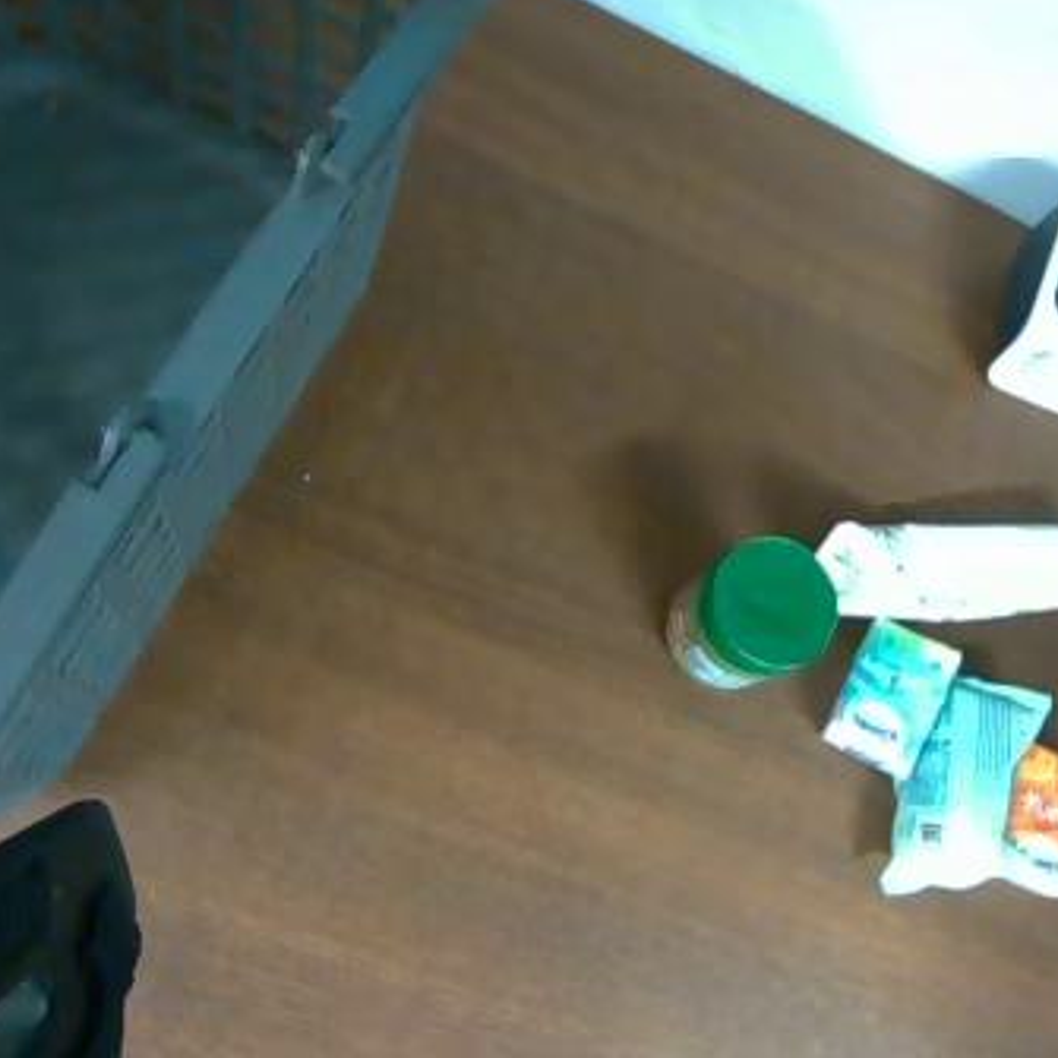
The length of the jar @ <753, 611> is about 91 mm.
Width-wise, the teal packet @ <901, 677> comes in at 53 mm.
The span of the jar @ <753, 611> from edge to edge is 61 mm.
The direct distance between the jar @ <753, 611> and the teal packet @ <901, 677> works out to 114 mm.
